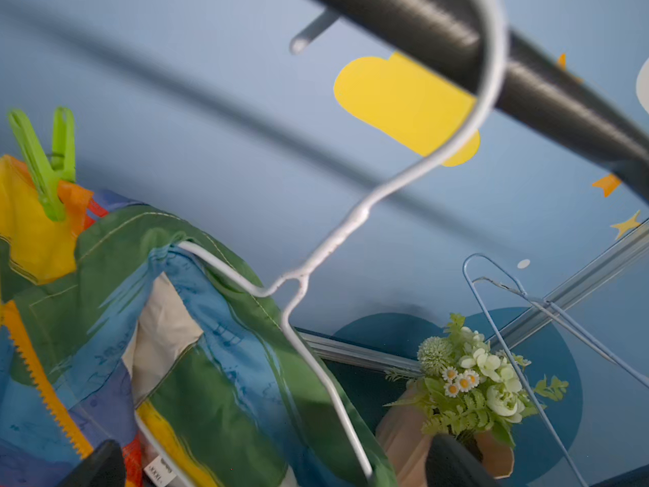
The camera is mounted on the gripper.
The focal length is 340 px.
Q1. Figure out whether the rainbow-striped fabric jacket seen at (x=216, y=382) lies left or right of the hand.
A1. That's left.

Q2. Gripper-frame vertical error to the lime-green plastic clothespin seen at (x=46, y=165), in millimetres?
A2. The gripper should go 43 mm up.

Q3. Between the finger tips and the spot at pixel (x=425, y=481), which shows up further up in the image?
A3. The finger tips are further up in the image.

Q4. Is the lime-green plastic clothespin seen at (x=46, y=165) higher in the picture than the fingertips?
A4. Yes.

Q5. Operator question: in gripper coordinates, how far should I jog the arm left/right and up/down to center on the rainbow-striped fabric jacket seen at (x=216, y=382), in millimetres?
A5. You'd move 30 mm left and 51 mm down.

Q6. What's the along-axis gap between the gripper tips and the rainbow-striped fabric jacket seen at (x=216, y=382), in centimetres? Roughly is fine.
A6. 7 cm ahead.

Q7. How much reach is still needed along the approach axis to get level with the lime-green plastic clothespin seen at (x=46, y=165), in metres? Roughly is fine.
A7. Around 0.11 m forward.

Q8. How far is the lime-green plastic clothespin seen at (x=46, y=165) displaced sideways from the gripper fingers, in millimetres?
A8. Best guess: 119 mm left.

